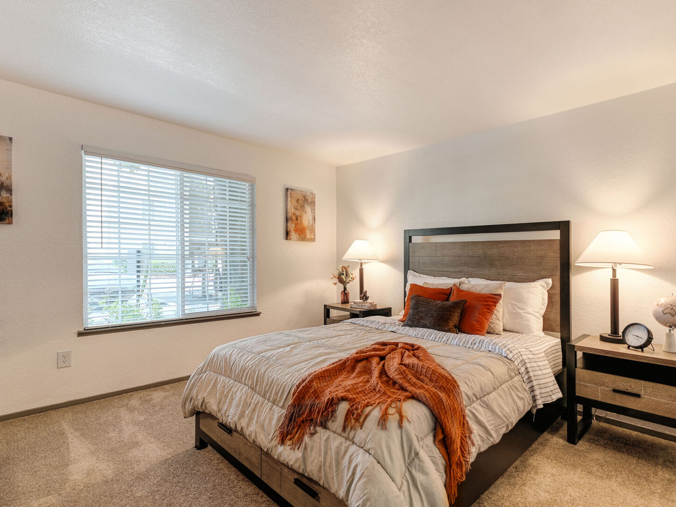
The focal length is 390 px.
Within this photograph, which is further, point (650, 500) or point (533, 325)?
point (533, 325)

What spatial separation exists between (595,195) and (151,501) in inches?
139

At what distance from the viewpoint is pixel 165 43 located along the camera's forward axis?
2.35 metres

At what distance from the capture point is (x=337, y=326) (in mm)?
3206

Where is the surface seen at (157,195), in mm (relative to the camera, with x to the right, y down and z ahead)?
(-1680, -551, 3767)

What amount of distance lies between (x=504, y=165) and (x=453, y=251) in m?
0.94

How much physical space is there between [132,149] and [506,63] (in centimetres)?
314

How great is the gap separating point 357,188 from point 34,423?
3737 millimetres

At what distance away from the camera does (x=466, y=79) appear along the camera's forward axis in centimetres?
263

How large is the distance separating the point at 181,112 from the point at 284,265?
6.44ft

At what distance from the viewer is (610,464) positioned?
2.21m

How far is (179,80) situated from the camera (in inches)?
111

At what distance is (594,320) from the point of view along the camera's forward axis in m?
2.89

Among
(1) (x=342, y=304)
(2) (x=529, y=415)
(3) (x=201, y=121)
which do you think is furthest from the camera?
(1) (x=342, y=304)

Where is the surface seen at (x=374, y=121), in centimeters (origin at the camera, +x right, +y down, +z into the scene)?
(35, -120, 350)

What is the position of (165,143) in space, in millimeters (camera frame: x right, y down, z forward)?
(-1617, -1035, 3770)

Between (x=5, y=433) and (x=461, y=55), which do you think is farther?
(x=5, y=433)

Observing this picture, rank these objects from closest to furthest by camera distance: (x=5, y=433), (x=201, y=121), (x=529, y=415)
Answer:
(x=529, y=415), (x=5, y=433), (x=201, y=121)

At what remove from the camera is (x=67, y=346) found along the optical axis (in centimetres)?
327

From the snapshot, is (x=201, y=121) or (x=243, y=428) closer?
(x=243, y=428)

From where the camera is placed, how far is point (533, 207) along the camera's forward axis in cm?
327

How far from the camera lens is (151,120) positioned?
369 cm

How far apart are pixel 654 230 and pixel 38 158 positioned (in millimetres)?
4635
